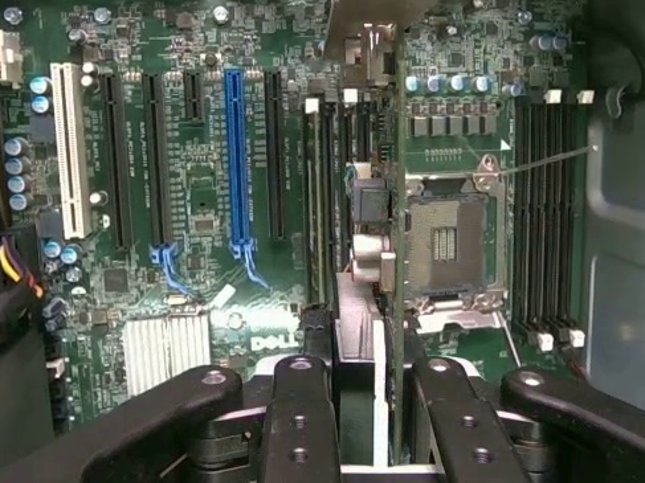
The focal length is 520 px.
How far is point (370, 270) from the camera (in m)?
0.136
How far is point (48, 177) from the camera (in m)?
0.263
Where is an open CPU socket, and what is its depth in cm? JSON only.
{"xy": [446, 241], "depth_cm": 30.4}
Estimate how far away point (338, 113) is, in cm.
28.0
